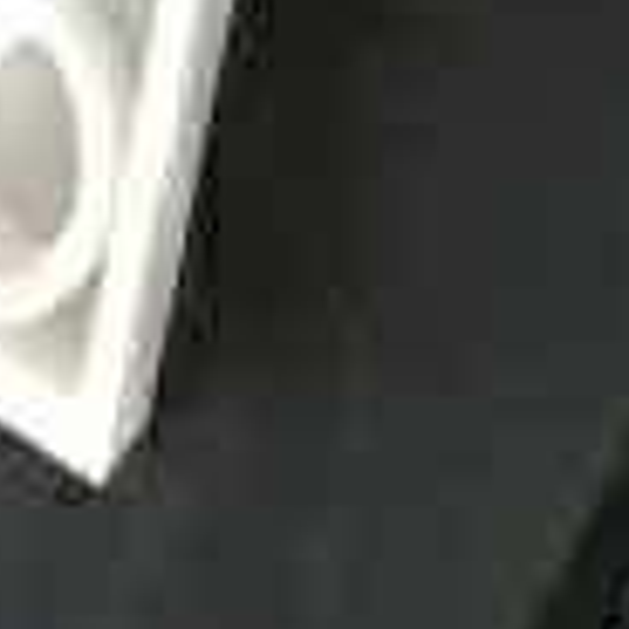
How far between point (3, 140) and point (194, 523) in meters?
0.055

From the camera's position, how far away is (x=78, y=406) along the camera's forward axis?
19.5 cm

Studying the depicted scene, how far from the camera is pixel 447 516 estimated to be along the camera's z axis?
22.2 centimetres

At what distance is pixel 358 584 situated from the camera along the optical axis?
0.225 metres

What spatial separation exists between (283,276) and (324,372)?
14 mm

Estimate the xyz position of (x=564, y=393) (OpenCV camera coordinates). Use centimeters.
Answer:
(5.1, 0.9, 21.7)

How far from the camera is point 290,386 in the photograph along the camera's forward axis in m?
0.222

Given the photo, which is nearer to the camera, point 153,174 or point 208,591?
point 153,174

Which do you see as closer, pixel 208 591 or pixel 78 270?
pixel 78 270

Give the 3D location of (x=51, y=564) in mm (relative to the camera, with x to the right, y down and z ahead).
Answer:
(-52, 29, 230)

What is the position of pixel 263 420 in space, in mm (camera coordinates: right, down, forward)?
(-10, 12, 223)

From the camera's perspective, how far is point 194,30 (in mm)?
190

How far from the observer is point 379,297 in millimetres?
219

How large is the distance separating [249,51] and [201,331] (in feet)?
0.108

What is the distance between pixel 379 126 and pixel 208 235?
0.118 feet

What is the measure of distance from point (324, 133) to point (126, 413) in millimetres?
48

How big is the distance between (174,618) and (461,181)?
78mm

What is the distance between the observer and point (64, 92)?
21.6 centimetres

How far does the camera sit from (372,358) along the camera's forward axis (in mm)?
220

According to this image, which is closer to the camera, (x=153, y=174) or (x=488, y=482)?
(x=153, y=174)

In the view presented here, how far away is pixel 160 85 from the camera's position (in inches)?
7.45
